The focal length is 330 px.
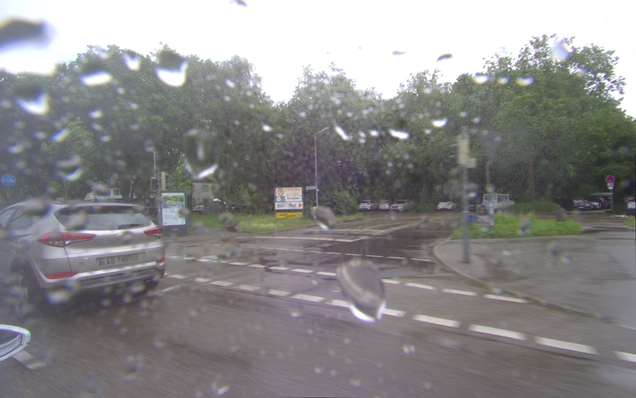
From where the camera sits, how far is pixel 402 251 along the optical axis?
420 inches

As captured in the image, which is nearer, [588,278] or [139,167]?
[588,278]

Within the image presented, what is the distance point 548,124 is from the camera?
28887mm

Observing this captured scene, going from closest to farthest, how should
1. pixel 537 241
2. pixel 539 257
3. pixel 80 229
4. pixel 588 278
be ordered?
pixel 80 229, pixel 588 278, pixel 539 257, pixel 537 241

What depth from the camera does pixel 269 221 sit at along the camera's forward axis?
23580 mm

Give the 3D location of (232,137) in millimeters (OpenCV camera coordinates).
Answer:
(-9168, -6955, 34809)

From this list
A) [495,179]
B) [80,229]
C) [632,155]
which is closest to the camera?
[80,229]

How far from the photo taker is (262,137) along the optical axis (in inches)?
1509

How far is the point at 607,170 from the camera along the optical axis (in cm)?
2677

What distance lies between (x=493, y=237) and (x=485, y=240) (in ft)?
3.69

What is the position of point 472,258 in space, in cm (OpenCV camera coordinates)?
(405, 134, 857)

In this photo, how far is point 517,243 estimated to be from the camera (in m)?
10.8

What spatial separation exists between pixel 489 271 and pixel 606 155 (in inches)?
1178

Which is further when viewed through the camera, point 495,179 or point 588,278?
point 495,179

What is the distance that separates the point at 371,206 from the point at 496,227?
32409 millimetres

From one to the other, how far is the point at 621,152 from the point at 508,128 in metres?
8.64

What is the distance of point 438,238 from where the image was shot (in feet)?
44.1

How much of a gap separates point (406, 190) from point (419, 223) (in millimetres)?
30482

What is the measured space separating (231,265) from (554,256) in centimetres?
850

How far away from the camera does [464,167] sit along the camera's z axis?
829 centimetres

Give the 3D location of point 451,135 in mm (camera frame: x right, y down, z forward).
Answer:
(14969, -7511, 36628)

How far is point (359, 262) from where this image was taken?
29.1 feet
